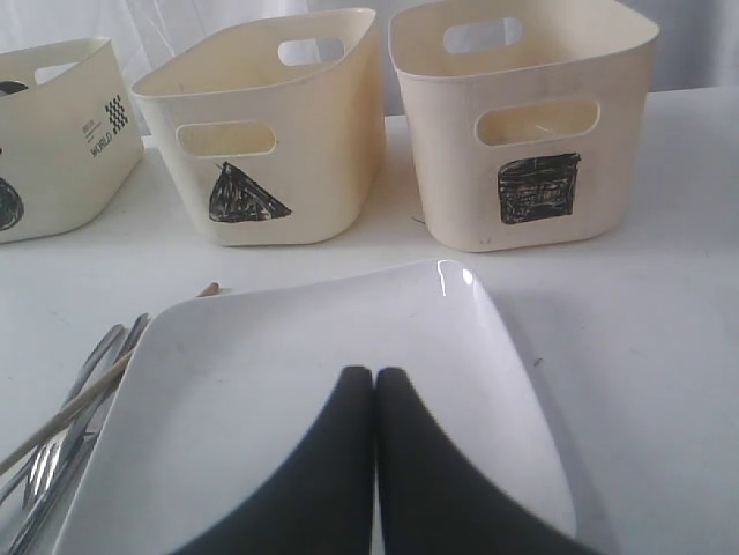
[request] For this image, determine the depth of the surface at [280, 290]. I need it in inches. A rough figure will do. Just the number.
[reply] 15
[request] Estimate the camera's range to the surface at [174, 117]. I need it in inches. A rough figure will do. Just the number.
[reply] 15
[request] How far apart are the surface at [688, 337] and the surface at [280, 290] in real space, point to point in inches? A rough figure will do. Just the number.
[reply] 9
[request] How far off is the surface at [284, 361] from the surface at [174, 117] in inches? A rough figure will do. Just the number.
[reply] 7
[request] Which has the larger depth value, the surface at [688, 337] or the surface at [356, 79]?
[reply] surface at [356, 79]
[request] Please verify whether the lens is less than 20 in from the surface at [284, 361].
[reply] yes
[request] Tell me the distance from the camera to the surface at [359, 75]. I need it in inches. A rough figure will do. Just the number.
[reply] 17
